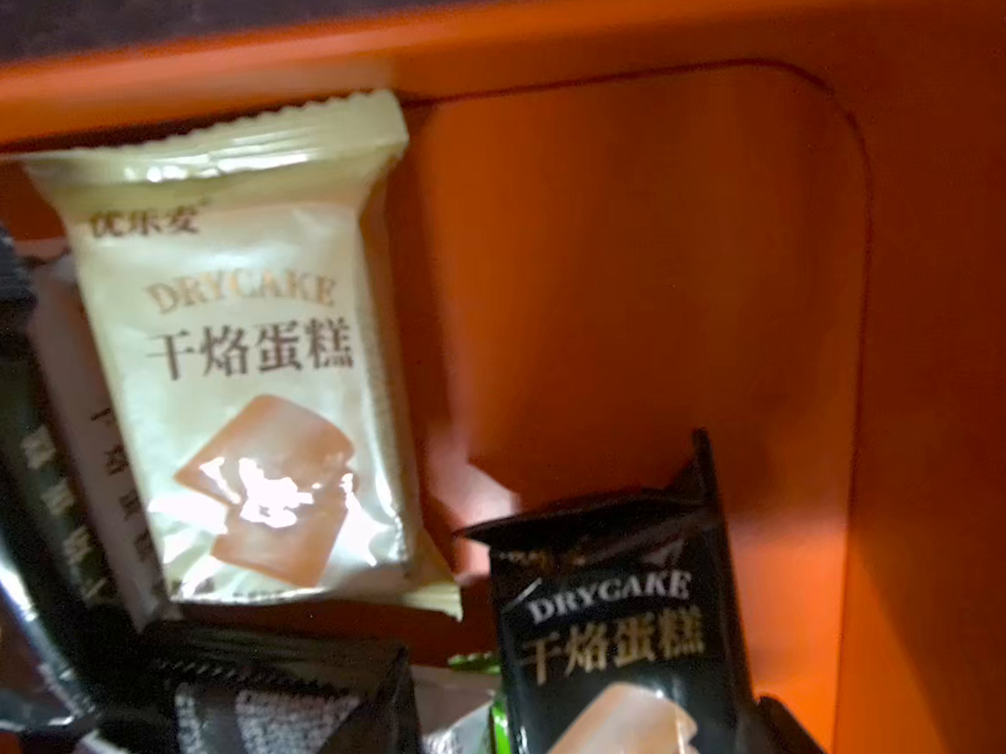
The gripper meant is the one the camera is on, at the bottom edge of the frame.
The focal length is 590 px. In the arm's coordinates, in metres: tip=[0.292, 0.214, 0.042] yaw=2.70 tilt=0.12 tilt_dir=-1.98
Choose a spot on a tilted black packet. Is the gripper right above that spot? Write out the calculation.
Tilted black packet: pixel (621, 679)
Spot straight below the gripper: (562, 725)
Offset right in the image ≈ 0.010 m
Offset up in the image ≈ 0.007 m
Image right, in the arm's axes = (cos(yaw), sin(yaw)) = (cos(2.70), sin(2.70)) = (-0.904, 0.427)
Image up, in the arm's axes = (-sin(yaw), cos(yaw)) = (-0.427, -0.904)
Move = offset right × image right + offset up × image up = 0.010 × (-0.904, 0.427) + 0.007 × (-0.427, -0.904) = (-0.012, -0.002) m
Goal = tip + move = (0.292, 0.214) + (-0.012, -0.002) = (0.280, 0.212) m
Distance to move = √((-0.012)² + (-0.002)²) = 0.012 m
Lined up (within 0.02 m)? 0.012 < 0.02, so yes
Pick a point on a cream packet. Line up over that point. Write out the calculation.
Cream packet: pixel (257, 345)
Spot straight below the gripper: (562, 725)
Offset right in the image ≈ -0.046 m
Offset up in the image ≈ 0.058 m
Image right, in the arm's axes = (cos(yaw), sin(yaw)) = (cos(2.70), sin(2.70)) = (-0.904, 0.427)
Image up, in the arm's axes = (-sin(yaw), cos(yaw)) = (-0.427, -0.904)
Move = offset right × image right + offset up × image up = -0.046 × (-0.904, 0.427) + 0.058 × (-0.427, -0.904) = (0.017, -0.072) m
Goal = tip + move = (0.292, 0.214) + (0.017, -0.072) = (0.309, 0.142) m
Distance to move = √(0.017² + (-0.072)²) = 0.074 m
Already lined up (within 0.02 m)? 0.074 ≥ 0.02, so no
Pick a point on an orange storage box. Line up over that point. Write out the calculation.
Orange storage box: pixel (999, 345)
Spot straight below the gripper: (562, 725)
Offset right in the image ≈ 0.051 m
Offset up in the image ≈ 0.062 m
Image right, in the arm's axes = (cos(yaw), sin(yaw)) = (cos(2.70), sin(2.70)) = (-0.904, 0.427)
Image up, in the arm's axes = (-sin(yaw), cos(yaw)) = (-0.427, -0.904)
Move = offset right × image right + offset up × image up = 0.051 × (-0.904, 0.427) + 0.062 × (-0.427, -0.904) = (-0.073, -0.034) m
Goal = tip + move = (0.292, 0.214) + (-0.073, -0.034) = (0.219, 0.180) m
Distance to move = √((-0.073)² + (-0.034)²) = 0.081 m
Already lined up (within 0.02 m)? 0.081 ≥ 0.02, so no
